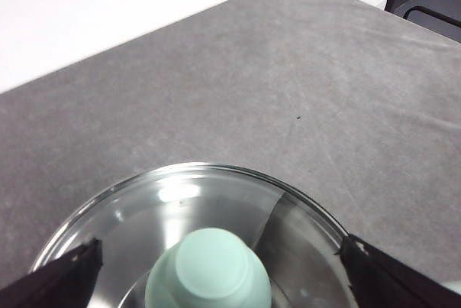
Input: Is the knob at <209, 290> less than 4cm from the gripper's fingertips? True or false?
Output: true
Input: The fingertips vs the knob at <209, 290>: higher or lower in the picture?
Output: higher
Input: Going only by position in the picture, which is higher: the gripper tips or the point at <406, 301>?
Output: the gripper tips
